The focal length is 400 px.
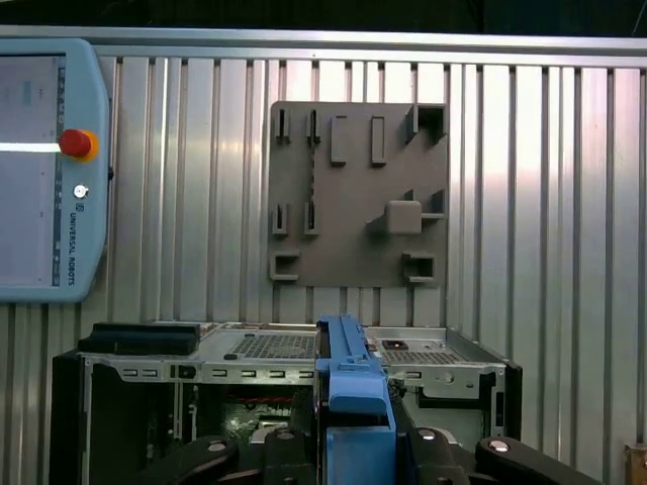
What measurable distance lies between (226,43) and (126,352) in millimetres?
372

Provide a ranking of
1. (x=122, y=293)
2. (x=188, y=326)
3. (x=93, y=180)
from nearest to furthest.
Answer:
(x=188, y=326) → (x=93, y=180) → (x=122, y=293)

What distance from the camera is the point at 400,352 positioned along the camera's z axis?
387 millimetres

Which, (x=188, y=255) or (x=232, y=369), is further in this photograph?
(x=188, y=255)

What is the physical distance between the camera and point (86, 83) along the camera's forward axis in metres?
0.435

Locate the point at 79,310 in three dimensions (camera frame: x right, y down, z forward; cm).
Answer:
(-28.9, 7.5, 47.3)

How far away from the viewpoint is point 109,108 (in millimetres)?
473

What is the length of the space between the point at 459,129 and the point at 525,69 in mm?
110

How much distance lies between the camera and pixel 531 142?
0.478 metres

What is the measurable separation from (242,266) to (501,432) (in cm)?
31.1

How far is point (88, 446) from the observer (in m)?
0.307

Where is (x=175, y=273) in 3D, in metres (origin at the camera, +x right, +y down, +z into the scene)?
(-0.173, 0.030, 0.472)

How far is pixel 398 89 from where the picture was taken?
1.569 ft

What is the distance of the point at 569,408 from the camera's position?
0.472 meters

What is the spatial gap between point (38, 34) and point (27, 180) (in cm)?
18.2

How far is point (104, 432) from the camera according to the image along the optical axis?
33.4 centimetres

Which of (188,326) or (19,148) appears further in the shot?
(19,148)

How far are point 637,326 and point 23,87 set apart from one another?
76.1 cm

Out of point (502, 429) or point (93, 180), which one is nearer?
point (502, 429)

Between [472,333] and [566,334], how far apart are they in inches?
4.45

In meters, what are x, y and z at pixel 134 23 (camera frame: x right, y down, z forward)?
(-0.612, -0.734, 1.296)

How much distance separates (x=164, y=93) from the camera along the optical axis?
47.8cm

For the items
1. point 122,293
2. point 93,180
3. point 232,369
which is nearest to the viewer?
point 232,369
